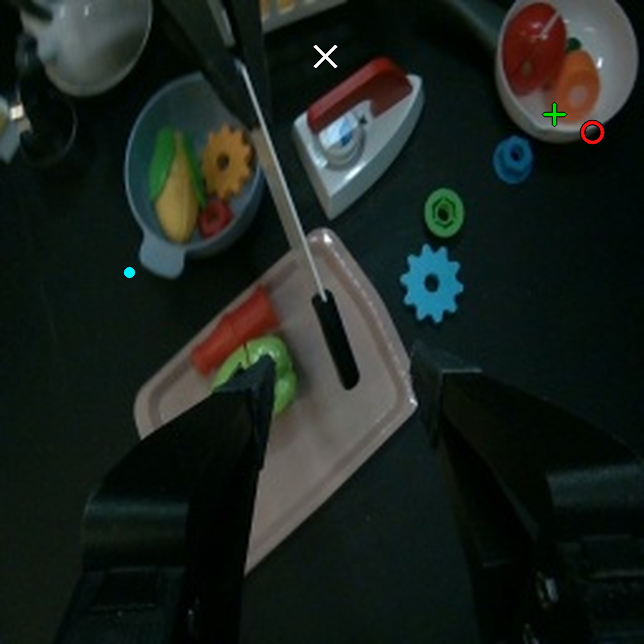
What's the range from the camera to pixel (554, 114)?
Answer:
0.351 m
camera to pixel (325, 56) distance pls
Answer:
0.390 m
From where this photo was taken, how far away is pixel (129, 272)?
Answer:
0.361 m
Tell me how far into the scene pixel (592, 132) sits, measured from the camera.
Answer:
0.345 m
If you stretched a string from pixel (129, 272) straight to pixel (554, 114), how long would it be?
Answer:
0.400 m
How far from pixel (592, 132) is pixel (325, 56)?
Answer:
0.250 m
